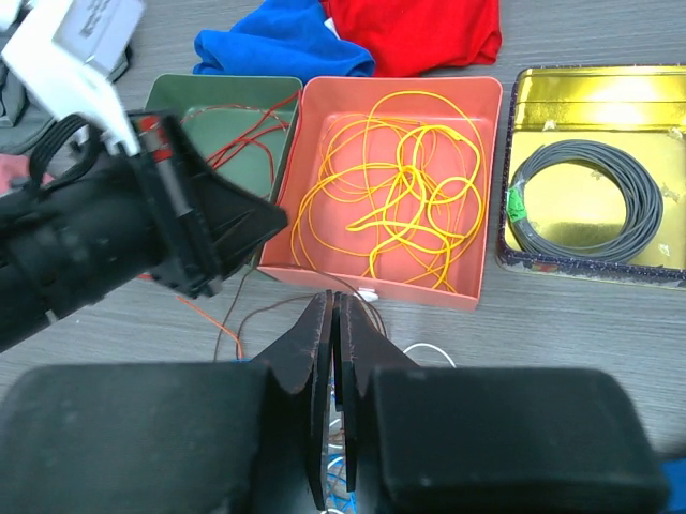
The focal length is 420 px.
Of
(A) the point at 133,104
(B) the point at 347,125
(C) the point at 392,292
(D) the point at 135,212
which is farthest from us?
(A) the point at 133,104

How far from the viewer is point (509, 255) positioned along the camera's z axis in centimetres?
33.0

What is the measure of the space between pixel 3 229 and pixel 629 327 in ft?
1.338

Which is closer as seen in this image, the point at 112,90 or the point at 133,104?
the point at 112,90

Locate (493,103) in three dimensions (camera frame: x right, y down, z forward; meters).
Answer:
(0.134, -0.138, 0.376)

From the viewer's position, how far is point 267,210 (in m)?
0.283

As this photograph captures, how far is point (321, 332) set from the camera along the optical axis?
0.345 ft

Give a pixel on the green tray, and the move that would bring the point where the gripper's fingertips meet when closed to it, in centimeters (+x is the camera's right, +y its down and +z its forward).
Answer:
(177,91), offset (-19.1, -20.9, 33.3)

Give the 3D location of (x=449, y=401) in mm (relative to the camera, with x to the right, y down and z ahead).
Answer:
(8, 11, 33)

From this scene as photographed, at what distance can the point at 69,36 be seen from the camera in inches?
6.59

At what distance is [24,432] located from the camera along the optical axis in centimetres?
3.1

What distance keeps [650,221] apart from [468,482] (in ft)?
1.278

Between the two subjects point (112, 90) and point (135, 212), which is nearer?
point (112, 90)

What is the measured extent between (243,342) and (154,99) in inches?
11.33

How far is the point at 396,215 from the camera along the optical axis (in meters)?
0.408

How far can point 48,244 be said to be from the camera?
0.176 metres

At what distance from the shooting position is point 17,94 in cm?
56.1

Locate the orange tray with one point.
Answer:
[483, 191]

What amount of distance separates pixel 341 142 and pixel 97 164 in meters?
0.275
